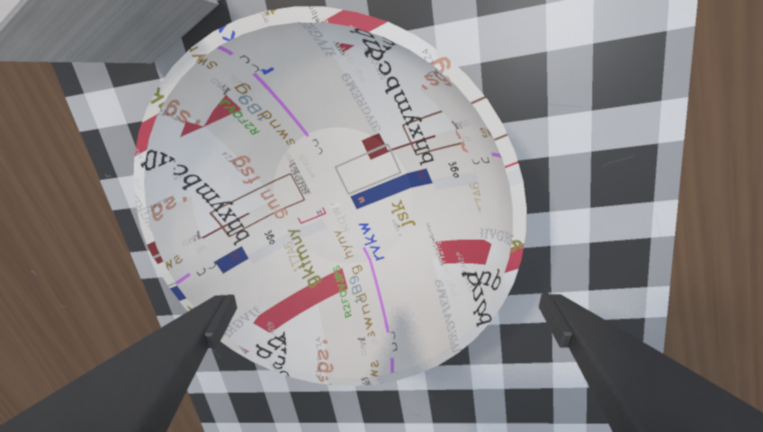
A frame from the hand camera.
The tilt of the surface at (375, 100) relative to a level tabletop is 36°.
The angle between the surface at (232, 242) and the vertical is 52°.
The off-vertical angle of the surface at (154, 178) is 19°.
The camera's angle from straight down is 22°.
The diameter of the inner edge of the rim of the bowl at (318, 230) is 15 cm.
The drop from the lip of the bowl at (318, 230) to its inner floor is 4 cm.
